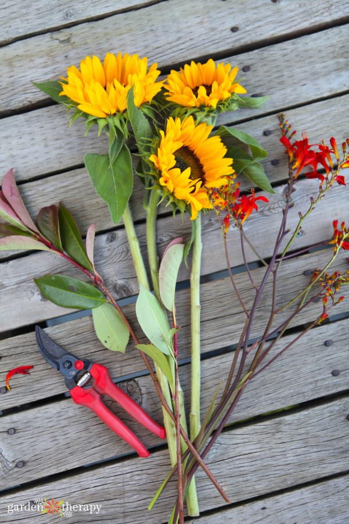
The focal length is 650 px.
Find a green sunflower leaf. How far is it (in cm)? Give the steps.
Pixel: (112, 179)
Opposite edges: (107, 155), (120, 219)
Apparent size = sqrt((120 - 107)^2 + (219 - 155)^2) = 65 px
Real size ≈ 8.2 cm
Distance = focal length * real size / apparent size = 650 * 8.2 / 65 = 82.0 cm
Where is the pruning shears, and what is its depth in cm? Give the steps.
Pixel: (92, 389)
Opposite edges: (35, 335), (149, 453)
Apparent size = sqrt((149 - 35)^2 + (453 - 335)^2) = 164 px
Real size ≈ 21.5 cm
Distance = focal length * real size / apparent size = 650 * 21.5 / 164 = 85.2 cm
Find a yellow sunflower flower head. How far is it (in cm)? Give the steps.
Pixel: (110, 84)
Opposite edges: (59, 93), (159, 73)
Apparent size = sqrt((159 - 59)^2 + (93 - 73)^2) = 102 px
Real size ≈ 12.5 cm
Distance = focal length * real size / apparent size = 650 * 12.5 / 102 = 79.7 cm
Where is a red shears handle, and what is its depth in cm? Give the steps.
Pixel: (107, 417)
Opposite edges: (75, 386), (148, 455)
Apparent size = sqrt((148 - 75)^2 + (455 - 386)^2) = 100 px
Real size ≈ 13.1 cm
Distance = focal length * real size / apparent size = 650 * 13.1 / 100 = 85.2 cm
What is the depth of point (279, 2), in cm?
90.9
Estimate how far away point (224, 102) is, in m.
0.807
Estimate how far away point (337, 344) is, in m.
0.900
